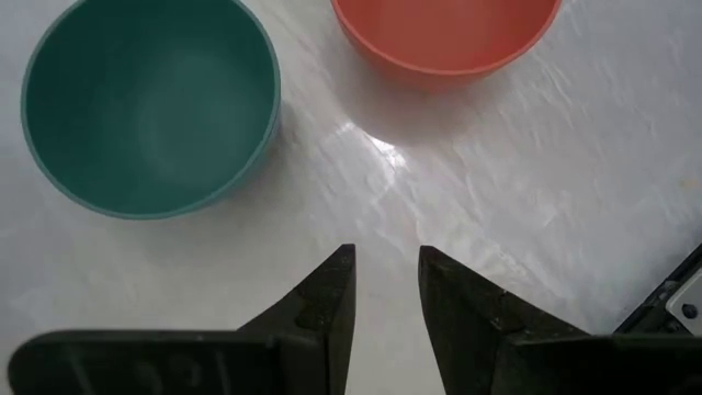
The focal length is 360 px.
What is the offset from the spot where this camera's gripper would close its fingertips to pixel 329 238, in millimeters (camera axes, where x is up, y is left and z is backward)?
(-11, 30, -167)

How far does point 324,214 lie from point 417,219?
73mm

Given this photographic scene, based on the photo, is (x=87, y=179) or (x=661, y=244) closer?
(x=87, y=179)

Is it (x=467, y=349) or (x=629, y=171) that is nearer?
(x=467, y=349)

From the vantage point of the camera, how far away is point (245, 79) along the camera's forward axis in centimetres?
27.6

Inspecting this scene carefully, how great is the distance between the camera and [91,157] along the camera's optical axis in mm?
236

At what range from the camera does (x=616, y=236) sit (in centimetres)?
27.7

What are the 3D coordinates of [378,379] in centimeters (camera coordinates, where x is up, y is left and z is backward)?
(-13.2, -1.8, -26.2)

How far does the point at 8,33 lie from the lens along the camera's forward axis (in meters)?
0.300

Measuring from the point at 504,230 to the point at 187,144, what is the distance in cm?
25.8

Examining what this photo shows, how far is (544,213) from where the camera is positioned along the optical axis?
0.279m

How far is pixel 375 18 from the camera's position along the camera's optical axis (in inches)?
11.43

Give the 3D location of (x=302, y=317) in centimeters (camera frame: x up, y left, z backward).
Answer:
(-2.1, 0.9, -6.3)

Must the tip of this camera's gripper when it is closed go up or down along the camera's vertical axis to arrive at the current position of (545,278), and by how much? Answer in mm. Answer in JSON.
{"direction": "down", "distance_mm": 42}

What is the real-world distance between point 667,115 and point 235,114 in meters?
0.353

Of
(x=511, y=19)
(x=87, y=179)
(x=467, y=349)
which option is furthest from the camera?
(x=511, y=19)

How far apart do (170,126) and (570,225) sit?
0.325m

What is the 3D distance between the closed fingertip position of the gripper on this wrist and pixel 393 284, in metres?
0.170

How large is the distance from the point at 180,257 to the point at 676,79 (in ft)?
1.411

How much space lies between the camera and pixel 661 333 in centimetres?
23.9

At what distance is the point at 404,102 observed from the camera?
0.957 feet

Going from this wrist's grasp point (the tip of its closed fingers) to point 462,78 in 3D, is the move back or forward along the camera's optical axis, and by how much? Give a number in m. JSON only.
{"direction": "forward", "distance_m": 0.114}

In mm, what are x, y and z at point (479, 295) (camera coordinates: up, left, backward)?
(-19, -25, -72)

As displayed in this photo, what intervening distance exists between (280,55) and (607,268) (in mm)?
313

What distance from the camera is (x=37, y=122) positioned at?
20.9cm

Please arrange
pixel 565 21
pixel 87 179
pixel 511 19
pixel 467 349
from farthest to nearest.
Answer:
1. pixel 565 21
2. pixel 511 19
3. pixel 87 179
4. pixel 467 349

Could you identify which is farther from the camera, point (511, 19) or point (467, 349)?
point (511, 19)
